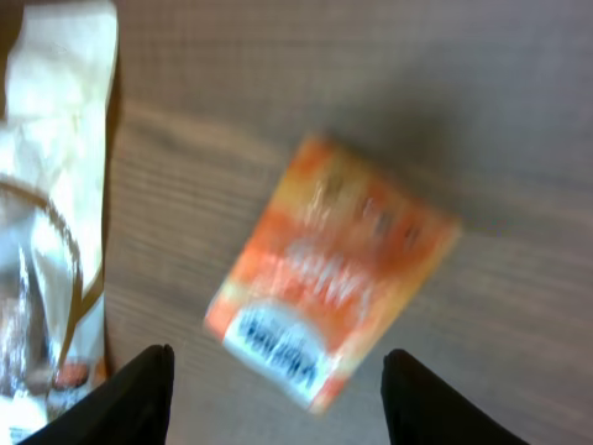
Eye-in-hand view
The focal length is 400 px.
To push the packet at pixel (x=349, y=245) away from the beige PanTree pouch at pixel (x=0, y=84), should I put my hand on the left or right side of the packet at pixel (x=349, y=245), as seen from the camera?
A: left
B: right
A
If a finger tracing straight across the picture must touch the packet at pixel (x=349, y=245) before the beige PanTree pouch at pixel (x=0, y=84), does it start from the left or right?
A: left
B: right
B
